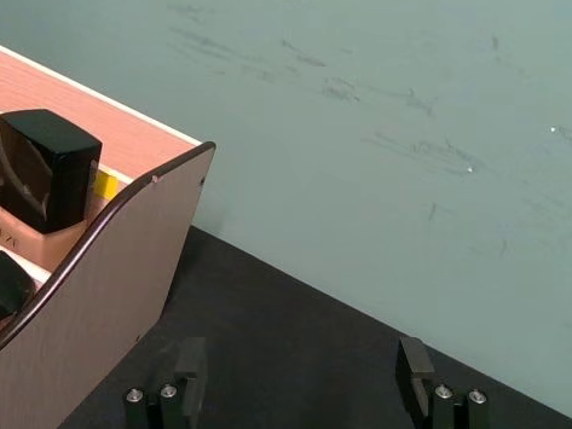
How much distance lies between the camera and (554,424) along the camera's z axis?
38.0 cm

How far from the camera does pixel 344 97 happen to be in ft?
1.241

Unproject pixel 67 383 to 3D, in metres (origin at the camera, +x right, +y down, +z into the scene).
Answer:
(-0.105, 0.081, 0.228)

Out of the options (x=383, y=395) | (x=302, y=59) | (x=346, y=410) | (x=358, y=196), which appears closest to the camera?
(x=346, y=410)

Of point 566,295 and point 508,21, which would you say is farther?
point 566,295

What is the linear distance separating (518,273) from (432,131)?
0.450 feet

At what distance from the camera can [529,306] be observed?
0.395 metres

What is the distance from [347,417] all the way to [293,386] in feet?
0.133

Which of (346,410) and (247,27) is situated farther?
(247,27)

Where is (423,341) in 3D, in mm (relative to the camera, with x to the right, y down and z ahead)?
(124, 114, 432)

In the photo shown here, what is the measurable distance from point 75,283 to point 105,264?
2.0 centimetres

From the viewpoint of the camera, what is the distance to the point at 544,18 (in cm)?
32.1

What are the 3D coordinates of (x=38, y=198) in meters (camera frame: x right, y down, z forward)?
(-0.103, -0.007, 0.195)

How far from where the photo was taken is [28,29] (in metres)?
0.438

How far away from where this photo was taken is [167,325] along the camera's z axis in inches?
12.82

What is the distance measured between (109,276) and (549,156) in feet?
1.031

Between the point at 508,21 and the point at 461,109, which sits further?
the point at 461,109

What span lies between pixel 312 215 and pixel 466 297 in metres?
0.148

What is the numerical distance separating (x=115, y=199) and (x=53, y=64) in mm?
323

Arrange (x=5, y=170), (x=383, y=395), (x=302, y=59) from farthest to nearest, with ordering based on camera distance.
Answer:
1. (x=302, y=59)
2. (x=383, y=395)
3. (x=5, y=170)

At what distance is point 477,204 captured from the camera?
1.240 ft

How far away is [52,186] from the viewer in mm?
192

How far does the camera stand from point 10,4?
0.435 meters
